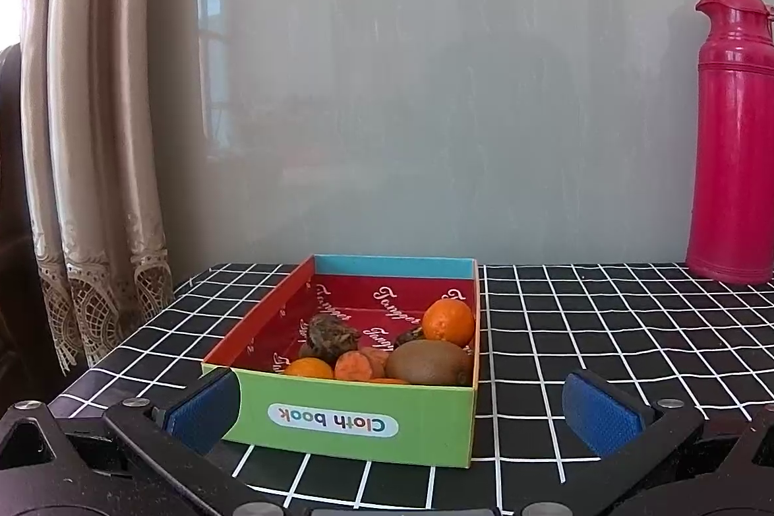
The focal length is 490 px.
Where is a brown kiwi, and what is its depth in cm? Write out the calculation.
Pixel: (423, 363)
Edge pixels: (388, 360), (471, 364)
Span in the image = √((471 − 388)² + (364 − 360)²) = 83 px
Actual span ≈ 5.9 cm
Distance from the camera = focal length × actual span / span in the image = 490 × 5.9 / 83 = 34.8 cm
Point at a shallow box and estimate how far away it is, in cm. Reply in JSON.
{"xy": [423, 425], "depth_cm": 27.1}
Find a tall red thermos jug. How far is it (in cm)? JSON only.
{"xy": [742, 166], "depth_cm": 51.8}
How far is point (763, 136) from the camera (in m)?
0.494
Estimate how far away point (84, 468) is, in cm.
6.2
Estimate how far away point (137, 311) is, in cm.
69.1
